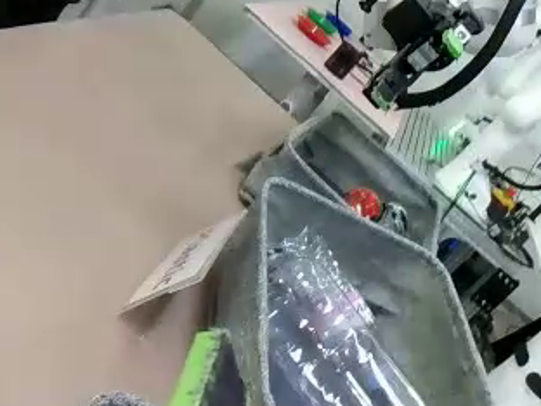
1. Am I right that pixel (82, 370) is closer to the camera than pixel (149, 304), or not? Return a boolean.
true
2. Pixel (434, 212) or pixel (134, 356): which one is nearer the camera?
pixel (134, 356)
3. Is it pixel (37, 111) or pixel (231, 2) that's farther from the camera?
pixel (231, 2)
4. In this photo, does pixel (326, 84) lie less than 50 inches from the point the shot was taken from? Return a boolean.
false
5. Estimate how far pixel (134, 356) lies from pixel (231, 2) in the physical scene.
about 125.2 inches
